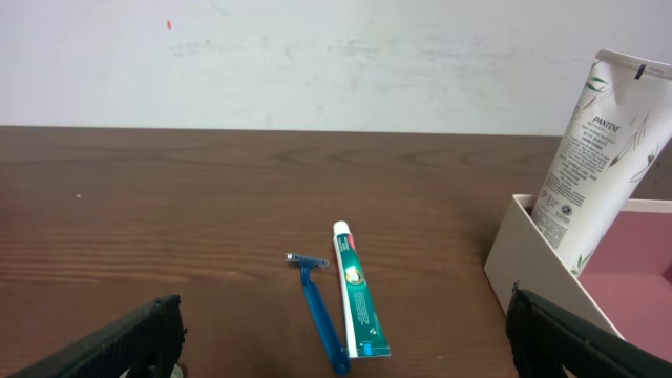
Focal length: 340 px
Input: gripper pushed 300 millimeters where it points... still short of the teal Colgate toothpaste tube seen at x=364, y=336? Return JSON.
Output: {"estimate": false}
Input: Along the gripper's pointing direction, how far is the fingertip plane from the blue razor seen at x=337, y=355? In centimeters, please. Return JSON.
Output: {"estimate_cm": 10.5}
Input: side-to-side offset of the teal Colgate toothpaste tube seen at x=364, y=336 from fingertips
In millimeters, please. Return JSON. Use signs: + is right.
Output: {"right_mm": 21}
